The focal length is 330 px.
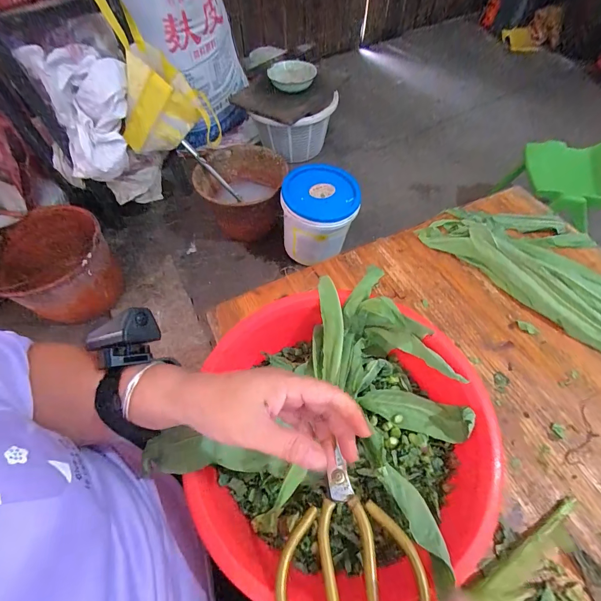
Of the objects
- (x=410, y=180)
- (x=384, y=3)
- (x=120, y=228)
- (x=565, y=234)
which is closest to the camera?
(x=565, y=234)

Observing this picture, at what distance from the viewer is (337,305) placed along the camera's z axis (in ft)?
1.278

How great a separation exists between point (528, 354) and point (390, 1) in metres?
2.253

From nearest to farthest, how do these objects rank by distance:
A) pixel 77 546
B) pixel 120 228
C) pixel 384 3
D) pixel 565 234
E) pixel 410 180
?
1. pixel 77 546
2. pixel 565 234
3. pixel 120 228
4. pixel 410 180
5. pixel 384 3

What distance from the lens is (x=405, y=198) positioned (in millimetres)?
1485

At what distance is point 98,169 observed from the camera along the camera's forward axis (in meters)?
0.984

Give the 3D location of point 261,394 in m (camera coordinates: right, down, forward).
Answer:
(-0.027, 0.066, 0.230)

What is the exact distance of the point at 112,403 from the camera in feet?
0.851

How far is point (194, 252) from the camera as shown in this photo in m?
1.250

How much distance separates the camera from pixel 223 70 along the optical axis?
5.099 ft

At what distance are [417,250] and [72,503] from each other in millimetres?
538

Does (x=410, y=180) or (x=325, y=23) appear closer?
(x=410, y=180)

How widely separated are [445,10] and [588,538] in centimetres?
254.3

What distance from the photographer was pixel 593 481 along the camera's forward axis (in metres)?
0.377

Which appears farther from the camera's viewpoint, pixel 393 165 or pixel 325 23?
pixel 325 23

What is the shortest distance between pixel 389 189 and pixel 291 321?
1.320 meters

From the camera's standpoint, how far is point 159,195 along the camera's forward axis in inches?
48.91

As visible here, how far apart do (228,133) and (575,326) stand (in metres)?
1.885

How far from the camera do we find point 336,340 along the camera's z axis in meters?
0.390

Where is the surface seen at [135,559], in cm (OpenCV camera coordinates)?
(-12.9, 20.3, 25.5)

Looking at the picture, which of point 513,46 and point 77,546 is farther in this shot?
point 513,46

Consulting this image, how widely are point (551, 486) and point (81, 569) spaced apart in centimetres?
46.1

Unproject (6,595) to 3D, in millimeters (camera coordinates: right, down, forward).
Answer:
(-148, 148, 164)
